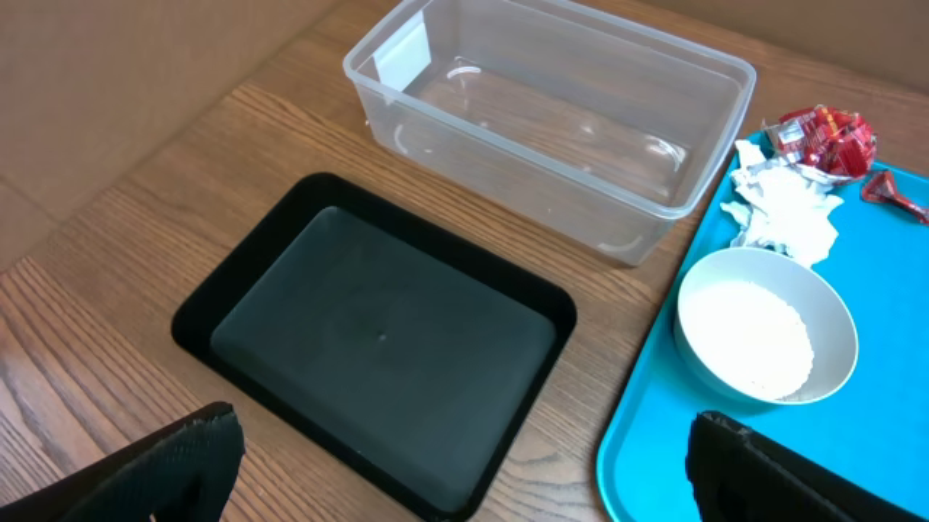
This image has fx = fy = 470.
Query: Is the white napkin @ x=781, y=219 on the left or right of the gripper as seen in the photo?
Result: Right.
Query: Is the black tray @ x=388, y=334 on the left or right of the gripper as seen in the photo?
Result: Left.
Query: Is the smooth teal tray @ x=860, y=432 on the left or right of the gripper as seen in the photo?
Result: Right.
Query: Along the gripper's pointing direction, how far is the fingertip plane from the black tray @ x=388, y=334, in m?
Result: ~0.253 m.
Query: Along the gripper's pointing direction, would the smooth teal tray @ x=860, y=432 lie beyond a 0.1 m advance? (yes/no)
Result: Yes.
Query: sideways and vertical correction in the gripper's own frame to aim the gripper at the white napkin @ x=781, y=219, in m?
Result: Right by 0.264 m and down by 0.068 m.
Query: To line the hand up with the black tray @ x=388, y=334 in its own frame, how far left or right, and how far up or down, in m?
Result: Left by 0.065 m and down by 0.153 m.
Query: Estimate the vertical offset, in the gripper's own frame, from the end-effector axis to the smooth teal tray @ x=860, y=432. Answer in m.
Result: Down by 0.188 m.
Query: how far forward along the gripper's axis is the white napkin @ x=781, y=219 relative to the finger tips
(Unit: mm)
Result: ~297 mm.
